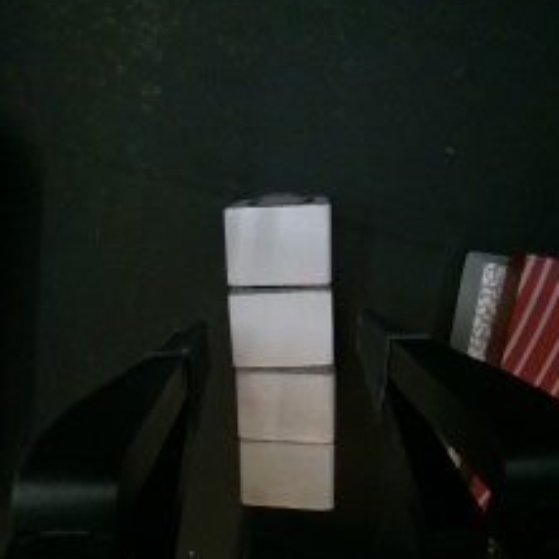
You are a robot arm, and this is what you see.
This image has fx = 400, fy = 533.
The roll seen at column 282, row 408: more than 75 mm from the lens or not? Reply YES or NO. YES
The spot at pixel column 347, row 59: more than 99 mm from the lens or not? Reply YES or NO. YES
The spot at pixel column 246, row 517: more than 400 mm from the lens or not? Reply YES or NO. NO
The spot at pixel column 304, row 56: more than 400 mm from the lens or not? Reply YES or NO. NO
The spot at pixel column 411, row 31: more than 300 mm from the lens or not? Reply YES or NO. NO
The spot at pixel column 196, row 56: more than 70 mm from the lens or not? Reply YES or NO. YES
